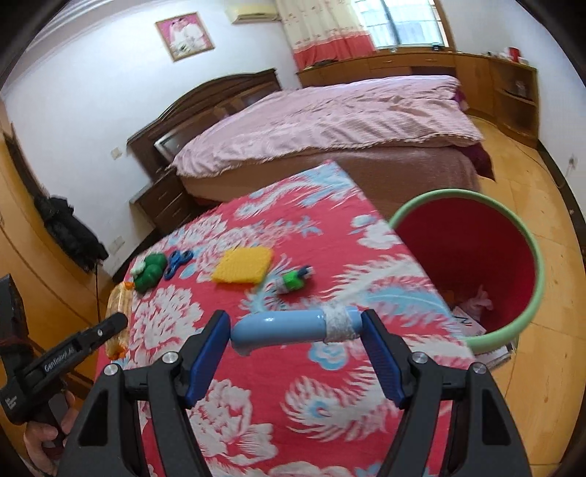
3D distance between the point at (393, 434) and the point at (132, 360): 359 mm.
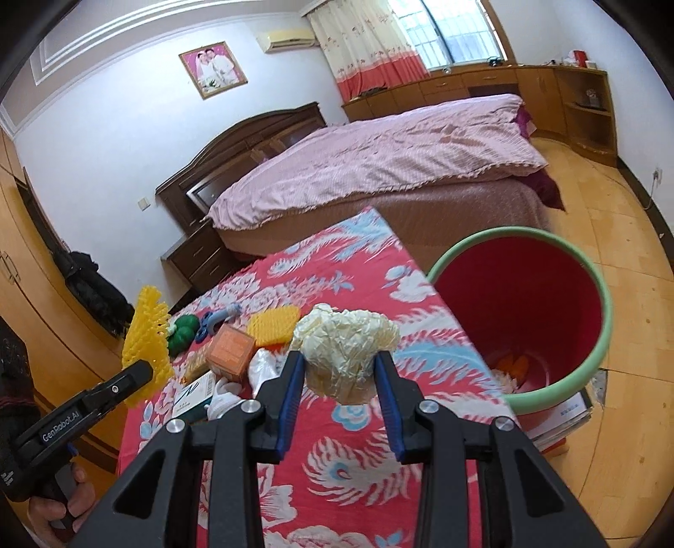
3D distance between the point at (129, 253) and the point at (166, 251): 336 mm.
